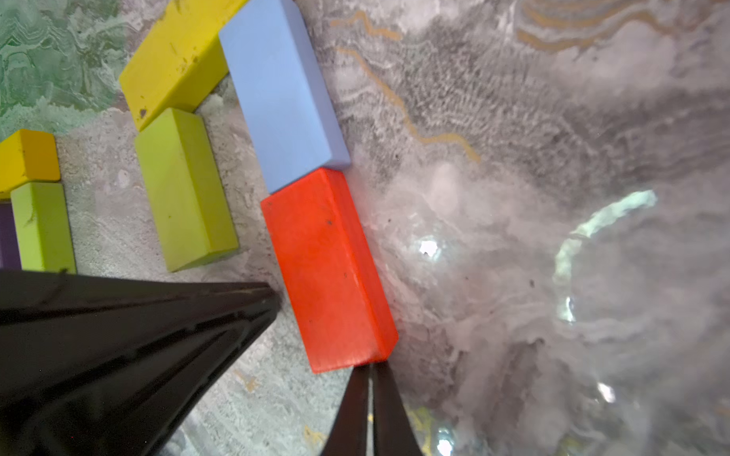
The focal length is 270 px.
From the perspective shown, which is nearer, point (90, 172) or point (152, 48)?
point (152, 48)

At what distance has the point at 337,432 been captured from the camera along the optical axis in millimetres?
64

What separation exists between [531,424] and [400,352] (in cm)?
4.3

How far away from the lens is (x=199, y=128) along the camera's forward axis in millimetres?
119

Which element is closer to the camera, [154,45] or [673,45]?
[673,45]

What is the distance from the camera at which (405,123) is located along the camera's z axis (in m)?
0.088

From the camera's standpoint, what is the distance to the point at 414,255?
0.298 feet

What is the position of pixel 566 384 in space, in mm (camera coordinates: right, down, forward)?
(58, 42, 77)

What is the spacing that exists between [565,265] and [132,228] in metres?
0.205

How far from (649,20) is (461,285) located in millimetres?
78

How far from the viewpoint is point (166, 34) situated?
0.109 metres

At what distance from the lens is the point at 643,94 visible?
0.211 ft

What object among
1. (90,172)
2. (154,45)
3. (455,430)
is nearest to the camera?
(455,430)

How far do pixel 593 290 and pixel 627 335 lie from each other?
0.043 ft

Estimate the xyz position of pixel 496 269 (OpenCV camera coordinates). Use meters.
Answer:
(0.040, 0.012, 0.081)

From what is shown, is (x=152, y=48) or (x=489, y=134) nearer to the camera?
(x=489, y=134)

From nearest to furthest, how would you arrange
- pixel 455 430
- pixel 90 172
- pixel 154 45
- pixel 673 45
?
pixel 673 45 → pixel 455 430 → pixel 154 45 → pixel 90 172

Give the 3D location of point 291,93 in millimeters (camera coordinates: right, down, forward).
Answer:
(-24, -41, 87)

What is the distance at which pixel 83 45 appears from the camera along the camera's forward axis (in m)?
0.158

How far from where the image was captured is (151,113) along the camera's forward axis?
116 mm

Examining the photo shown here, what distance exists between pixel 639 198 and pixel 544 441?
0.070 m

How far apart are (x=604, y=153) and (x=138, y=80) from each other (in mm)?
177

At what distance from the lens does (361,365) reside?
0.088 m
